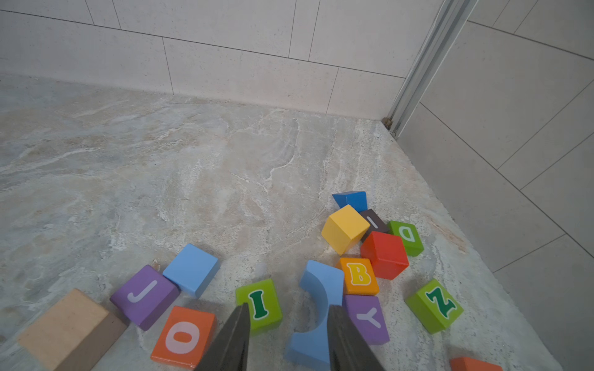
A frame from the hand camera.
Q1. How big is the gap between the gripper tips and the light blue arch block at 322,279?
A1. 0.068 meters

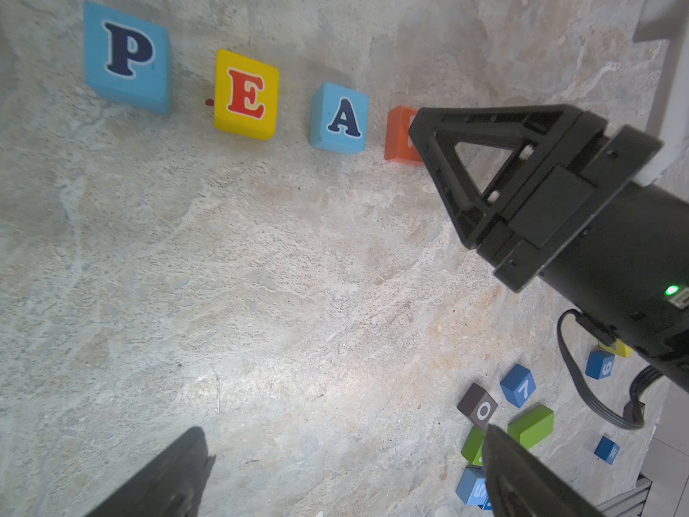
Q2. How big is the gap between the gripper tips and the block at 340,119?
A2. 0.145 meters

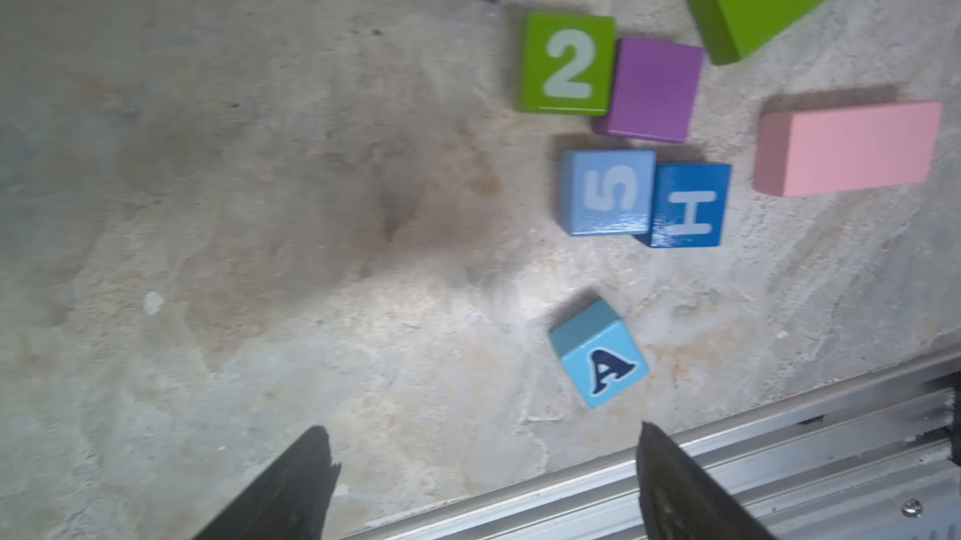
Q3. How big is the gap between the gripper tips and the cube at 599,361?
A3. 0.069 meters

